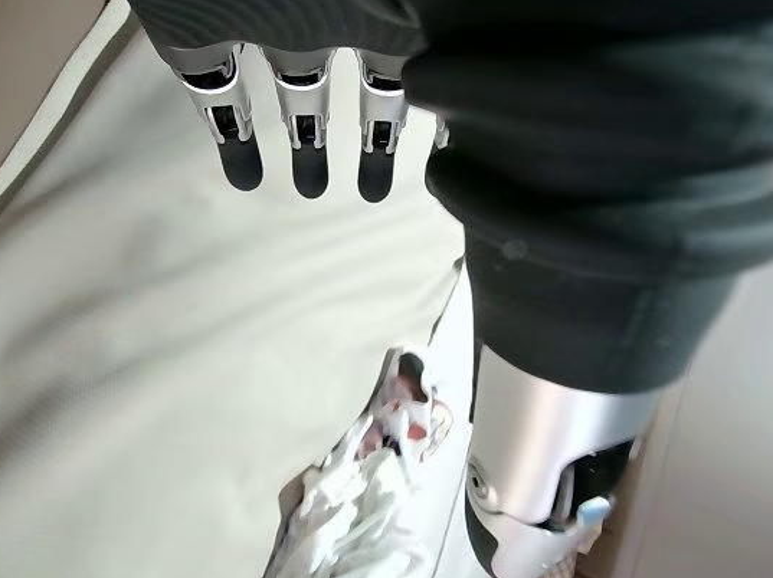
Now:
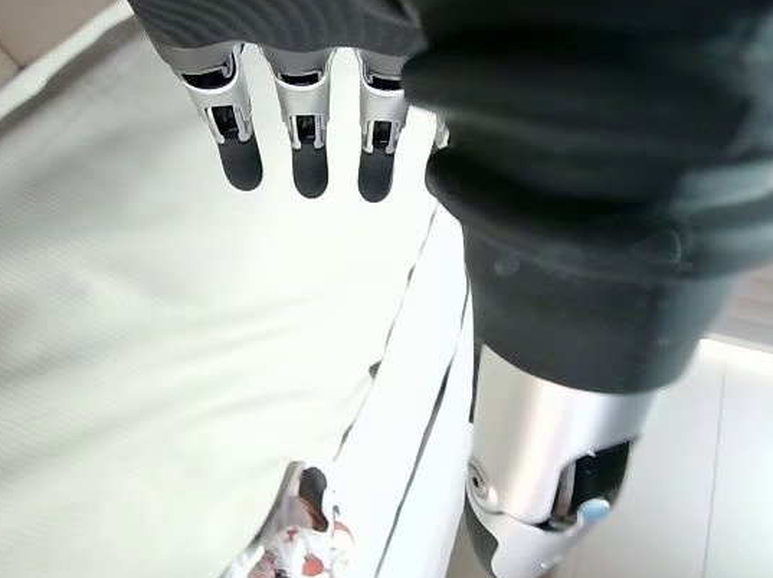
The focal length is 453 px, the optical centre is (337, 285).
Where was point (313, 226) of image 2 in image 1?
hidden
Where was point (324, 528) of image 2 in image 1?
[425, 401]
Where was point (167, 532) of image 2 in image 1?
[297, 401]
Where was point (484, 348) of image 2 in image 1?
on the gripper
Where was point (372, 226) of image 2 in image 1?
hidden
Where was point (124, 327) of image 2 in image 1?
[244, 230]
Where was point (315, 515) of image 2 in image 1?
[416, 390]
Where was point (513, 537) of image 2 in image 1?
on the gripper
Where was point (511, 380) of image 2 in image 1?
on the gripper
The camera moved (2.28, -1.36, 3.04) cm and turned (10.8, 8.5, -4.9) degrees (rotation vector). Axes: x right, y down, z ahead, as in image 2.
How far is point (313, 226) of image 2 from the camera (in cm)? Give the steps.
In image 1: hidden, so can't triangulate
Depth ≈ 43.6 cm
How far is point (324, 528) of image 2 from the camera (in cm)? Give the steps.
In image 1: (425, 401)
Lens distortion: small
With the camera's turn undone = (425, 401) rotated by (-10.8, -8.5, 4.9) degrees = (346, 500)
Disparity in y = 500 - 528 = -28 px
Pixels from centre = 500 - 285 = 215 px
Depth = (focal length · move down - pixels from centre · move ahead) / disparity = (453 · (-1.36) - 215 · 3.04) / (-28) = (-616.08 - 653.6) / (-28) = -1269.68 / (-28) = 45.3 cm
